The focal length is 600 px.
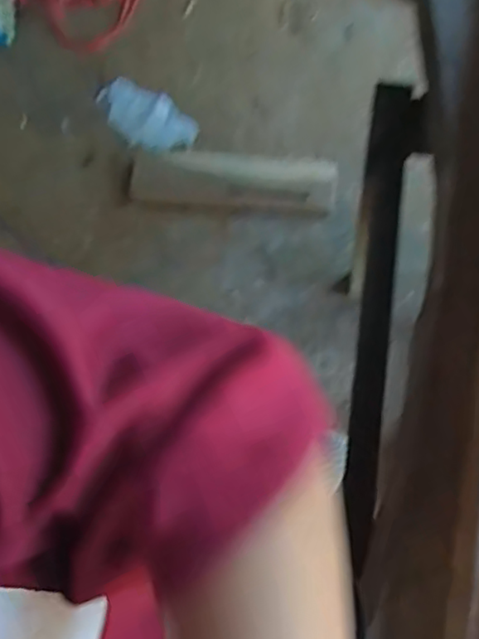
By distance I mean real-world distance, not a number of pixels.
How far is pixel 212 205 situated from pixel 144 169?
0.174m

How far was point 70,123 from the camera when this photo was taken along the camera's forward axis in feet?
5.115

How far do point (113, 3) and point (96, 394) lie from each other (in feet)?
5.534

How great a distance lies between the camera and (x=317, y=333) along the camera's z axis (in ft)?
4.545

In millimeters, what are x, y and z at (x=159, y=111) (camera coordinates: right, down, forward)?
(-170, -477, 1512)

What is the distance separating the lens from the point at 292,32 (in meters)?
1.561

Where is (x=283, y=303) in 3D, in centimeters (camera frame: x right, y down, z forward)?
(11.3, -2.8, 140.1)

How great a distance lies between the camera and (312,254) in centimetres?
138.6

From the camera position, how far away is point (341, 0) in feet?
5.427

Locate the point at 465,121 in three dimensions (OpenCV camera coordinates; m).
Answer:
(0.229, -0.194, 0.595)

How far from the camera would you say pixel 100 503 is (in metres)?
0.177

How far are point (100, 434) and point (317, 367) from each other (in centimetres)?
121.0

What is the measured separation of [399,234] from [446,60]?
0.183 meters

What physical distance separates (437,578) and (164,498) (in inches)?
15.93

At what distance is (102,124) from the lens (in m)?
1.506

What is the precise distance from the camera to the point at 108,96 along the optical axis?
157.4 centimetres

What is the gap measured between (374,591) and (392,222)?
422 millimetres

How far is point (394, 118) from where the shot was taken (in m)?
0.731
